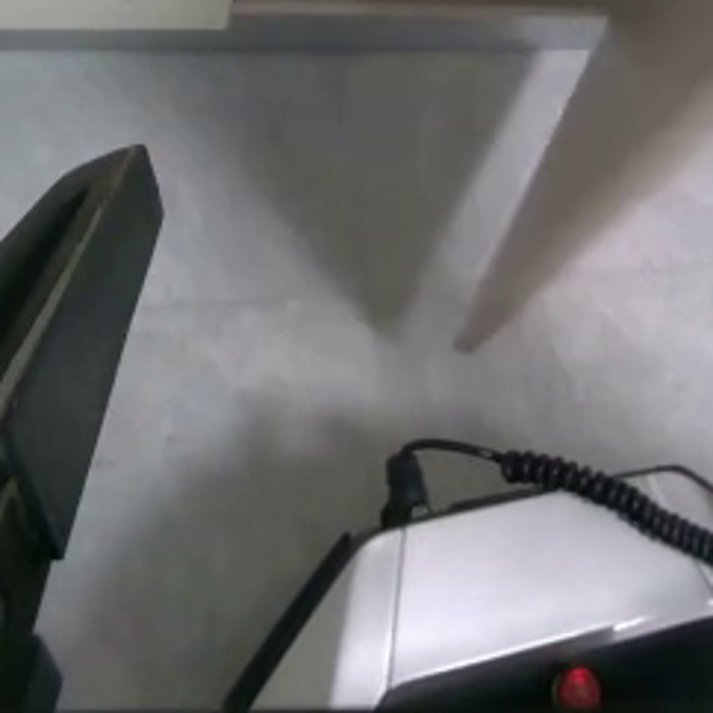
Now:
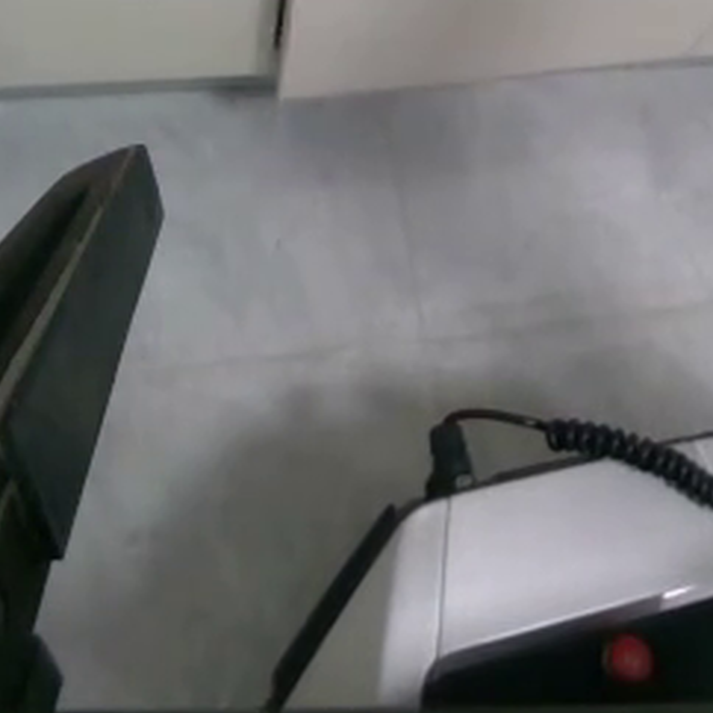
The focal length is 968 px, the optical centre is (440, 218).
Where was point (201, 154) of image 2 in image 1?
[161, 111]
